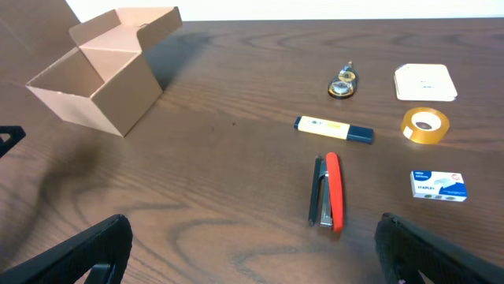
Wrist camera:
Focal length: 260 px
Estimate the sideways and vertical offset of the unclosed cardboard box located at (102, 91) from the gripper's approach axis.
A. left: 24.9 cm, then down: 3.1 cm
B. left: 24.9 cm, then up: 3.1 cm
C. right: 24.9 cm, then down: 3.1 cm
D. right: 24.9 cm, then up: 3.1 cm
A.
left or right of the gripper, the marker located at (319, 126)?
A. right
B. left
A.
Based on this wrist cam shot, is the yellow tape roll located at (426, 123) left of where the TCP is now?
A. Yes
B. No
B.
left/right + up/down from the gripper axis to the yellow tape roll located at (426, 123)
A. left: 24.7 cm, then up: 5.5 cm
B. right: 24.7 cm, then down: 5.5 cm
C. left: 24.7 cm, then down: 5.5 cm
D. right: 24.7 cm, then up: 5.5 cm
B.
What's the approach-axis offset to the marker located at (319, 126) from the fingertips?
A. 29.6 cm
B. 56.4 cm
A.
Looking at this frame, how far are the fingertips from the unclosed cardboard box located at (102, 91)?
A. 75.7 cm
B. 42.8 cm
B.
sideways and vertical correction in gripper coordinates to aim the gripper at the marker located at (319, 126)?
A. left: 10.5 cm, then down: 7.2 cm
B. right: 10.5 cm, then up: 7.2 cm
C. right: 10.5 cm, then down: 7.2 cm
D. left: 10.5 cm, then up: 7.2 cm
C.
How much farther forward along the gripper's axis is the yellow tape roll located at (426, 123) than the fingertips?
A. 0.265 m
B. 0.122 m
A.
